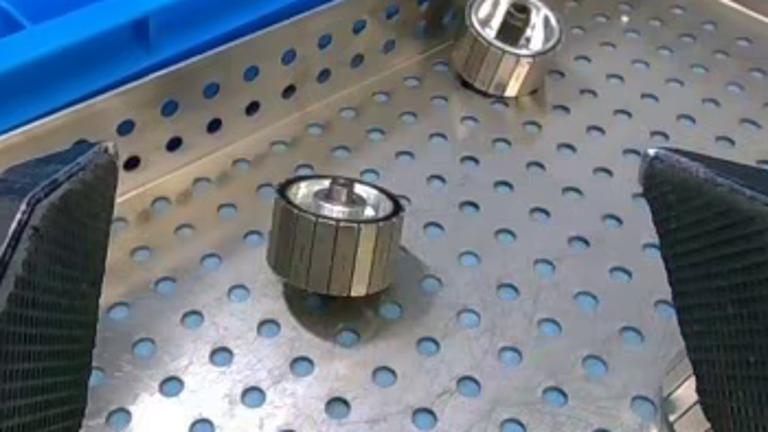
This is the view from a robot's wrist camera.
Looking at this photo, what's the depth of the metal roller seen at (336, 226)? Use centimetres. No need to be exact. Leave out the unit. 21
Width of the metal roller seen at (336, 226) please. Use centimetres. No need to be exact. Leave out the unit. 3
